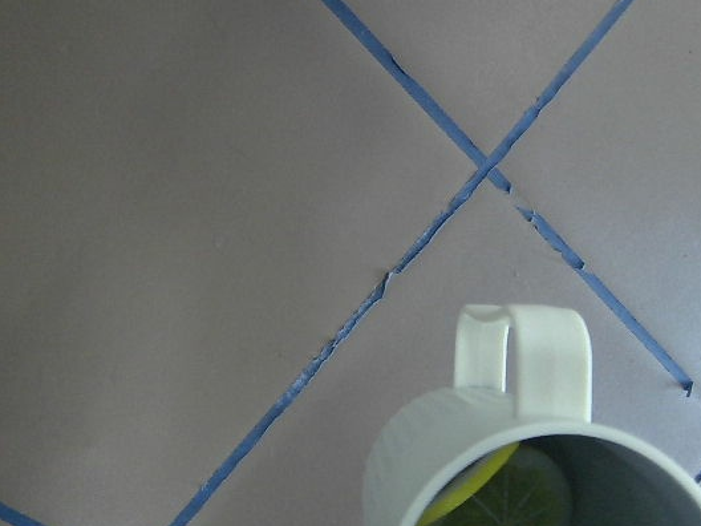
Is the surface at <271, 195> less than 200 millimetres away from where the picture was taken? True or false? False.
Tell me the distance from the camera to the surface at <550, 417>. Depth: 186 millimetres.
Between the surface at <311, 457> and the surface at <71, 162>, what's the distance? I'd say 269 millimetres.
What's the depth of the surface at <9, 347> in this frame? 386 millimetres or so.
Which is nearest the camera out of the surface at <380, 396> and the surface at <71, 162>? It looks like the surface at <71, 162> is nearer.
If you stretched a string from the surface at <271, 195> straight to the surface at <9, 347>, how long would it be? They're about 191 millimetres apart.
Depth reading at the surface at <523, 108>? The camera is 457 millimetres from the surface at <523, 108>.
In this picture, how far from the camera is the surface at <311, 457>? 469 millimetres from the camera.
